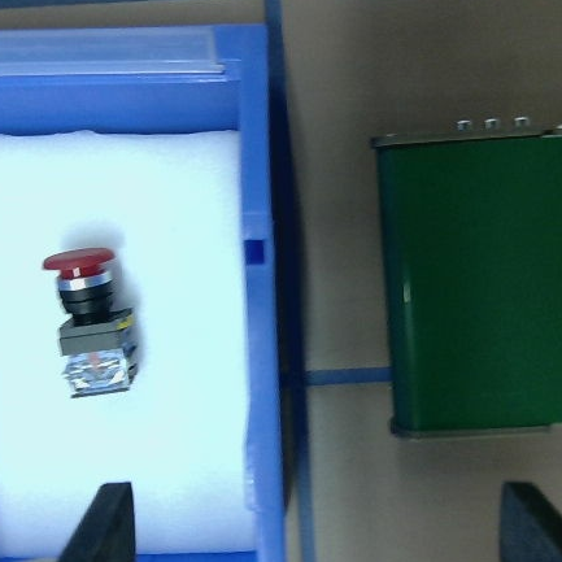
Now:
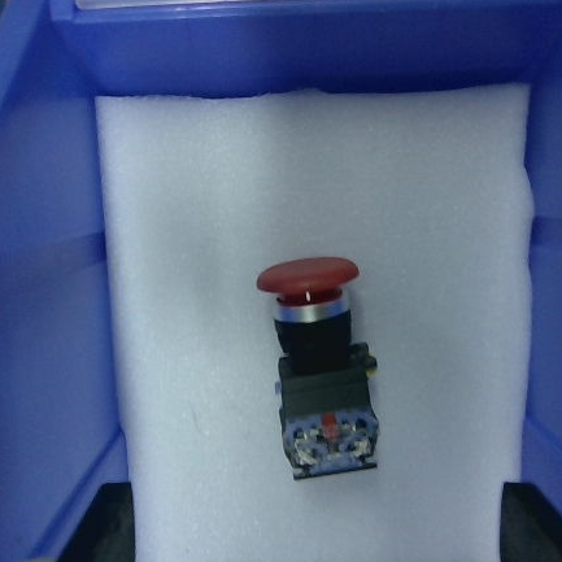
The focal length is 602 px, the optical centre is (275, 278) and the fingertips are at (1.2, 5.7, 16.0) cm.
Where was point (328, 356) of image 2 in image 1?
[95, 312]
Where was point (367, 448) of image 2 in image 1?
[122, 377]
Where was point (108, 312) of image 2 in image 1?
out of view
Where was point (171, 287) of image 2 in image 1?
out of view
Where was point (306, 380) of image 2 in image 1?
[77, 330]
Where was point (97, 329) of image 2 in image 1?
out of view
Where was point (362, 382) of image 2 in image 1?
[116, 332]
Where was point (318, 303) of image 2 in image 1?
[84, 277]
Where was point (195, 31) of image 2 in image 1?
out of view
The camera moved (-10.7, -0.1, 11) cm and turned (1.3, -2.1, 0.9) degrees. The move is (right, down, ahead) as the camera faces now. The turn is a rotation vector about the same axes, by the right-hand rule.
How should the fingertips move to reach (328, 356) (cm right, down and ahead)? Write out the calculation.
Match in image 1: (95, 312)
Lens distortion: small
Without the rotation = (95, 312) rotated by (-1.3, 2.1, -0.9) degrees = (119, 328)
Parallax in x = 119 − 328 = -209 px
Pixels from centre = 119 − 275 = -156 px
Depth = (focal length × move right − pixels from centre × move ahead) / parallax = (602 × (-10.7) − (-156) × 11) / (-209) = (-6441.4 − (-1716)) / (-209) = -4725.4 / (-209) = 22.6 cm
Right of the camera = (x − centre x) × depth / focal length = (328 − 275) × 22.6 / 602 = 2.0 cm
Down from the camera = (y − centre y) × depth / focal length = (356 − 278) × 22.6 / 602 = 2.9 cm
From the fingertips = (right, down, depth) − fingertips = (2.0, 2.9, 22.6) − (1.2, 5.7, 16.0) = (0.8, -2.8, 6.6) cm
Between the fingers? no
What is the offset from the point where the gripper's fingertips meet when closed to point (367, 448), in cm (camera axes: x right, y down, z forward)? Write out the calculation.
Match in image 1: (122, 377)
Lens distortion: small
Without the rotation = (122, 377) rotated by (-1.3, 2.1, -0.9) degrees = (146, 392)
Parallax in x = 146 − 367 = -221 px
Pixels from centre = 146 − 275 = -129 px
Depth = (focal length × move right − pixels from centre × move ahead) / parallax = (602 × (-10.7) − (-129) × 11) / (-221) = (-6441.4 − (-1419)) / (-221) = -5022.4 / (-221) = 22.7 cm
Right of the camera = (x − centre x) × depth / focal length = (367 − 275) × 22.7 / 602 = 3.5 cm
Down from the camera = (y − centre y) × depth / focal length = (448 − 278) × 22.7 / 602 = 6.4 cm
From the fingertips = (right, down, depth) − fingertips = (3.5, 6.4, 22.7) − (1.2, 5.7, 16.0) = (2.3, 0.7, 6.7) cm
Between the fingers? no
